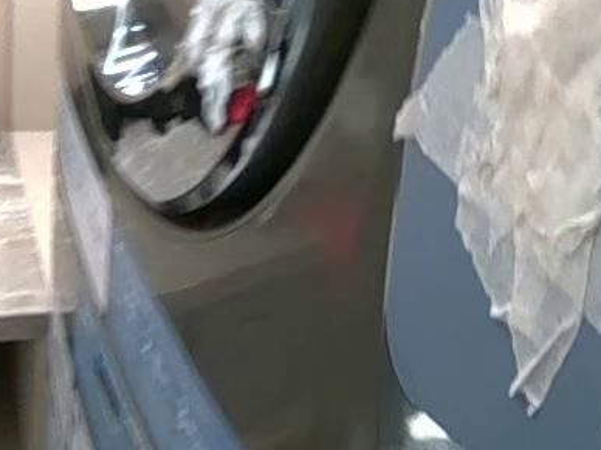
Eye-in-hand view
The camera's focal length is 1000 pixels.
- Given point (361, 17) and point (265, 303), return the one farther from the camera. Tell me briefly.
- Point (265, 303), by depth.
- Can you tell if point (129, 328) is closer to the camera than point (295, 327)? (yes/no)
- no
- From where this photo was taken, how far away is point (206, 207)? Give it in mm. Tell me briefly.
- Approximately 478mm.
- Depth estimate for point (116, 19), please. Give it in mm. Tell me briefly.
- Its depth is about 583mm.
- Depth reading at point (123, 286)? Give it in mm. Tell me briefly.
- About 650mm.
